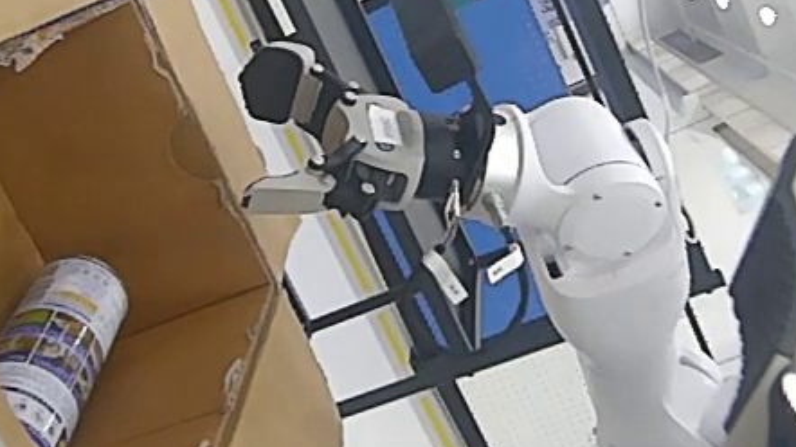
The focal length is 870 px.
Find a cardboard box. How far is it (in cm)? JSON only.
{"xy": [29, 112], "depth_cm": 59.7}
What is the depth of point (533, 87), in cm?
328.7
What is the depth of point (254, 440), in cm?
47.9
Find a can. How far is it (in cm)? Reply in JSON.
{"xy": [45, 355], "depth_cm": 49.5}
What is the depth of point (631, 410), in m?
0.609
